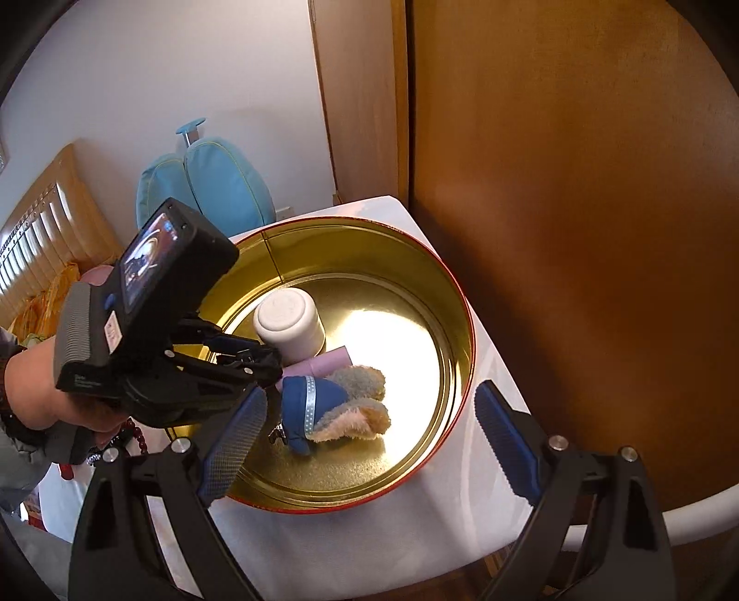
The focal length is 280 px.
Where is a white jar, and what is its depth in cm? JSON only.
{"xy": [289, 321], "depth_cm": 23.2}
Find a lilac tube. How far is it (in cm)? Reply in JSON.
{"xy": [326, 365], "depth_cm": 24.4}
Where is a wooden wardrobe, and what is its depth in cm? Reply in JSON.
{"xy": [578, 231], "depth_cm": 16.9}
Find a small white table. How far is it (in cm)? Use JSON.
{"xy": [499, 361], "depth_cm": 26.3}
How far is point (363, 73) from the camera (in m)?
0.393
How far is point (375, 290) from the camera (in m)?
0.321
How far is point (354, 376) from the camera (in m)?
0.232
